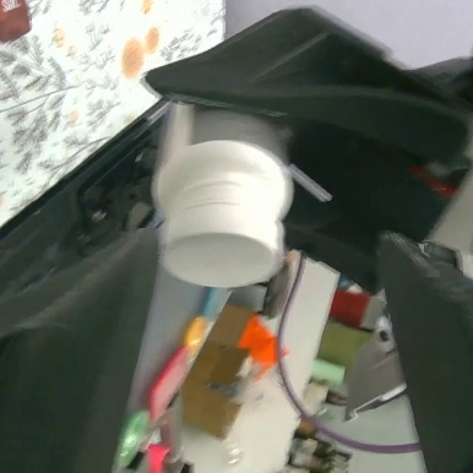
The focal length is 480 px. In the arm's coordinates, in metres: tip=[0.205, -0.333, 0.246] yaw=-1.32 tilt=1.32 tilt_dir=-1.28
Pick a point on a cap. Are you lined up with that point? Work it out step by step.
Cap: pixel (221, 197)
Going straight down, the gripper lands at: (235, 234)
Error right in the picture ~ 0.009 m, after correcting for the viewing angle (in raw pixels, the point is left of the landing spot)
Error up in the picture ~ 0.005 m
Picture right, in the arm's axes = (cos(yaw), sin(yaw)) = (cos(-1.32), sin(-1.32)) = (0.248, -0.969)
Picture up, in the arm's axes = (-sin(yaw), cos(yaw)) = (0.969, 0.248)
Move = error right * picture right + error up * picture up = 0.009 * (0.248, -0.969) + 0.005 * (0.969, 0.248) = (0.007, -0.007) m
Goal = tip + move = (0.205, -0.333) + (0.007, -0.007) = (0.212, -0.340) m
Length of the move = sqrt(0.007**2 + (-0.007)**2) = 0.010 m
Lined up (within 0.02 m)? 0.010 < 0.02, so yes
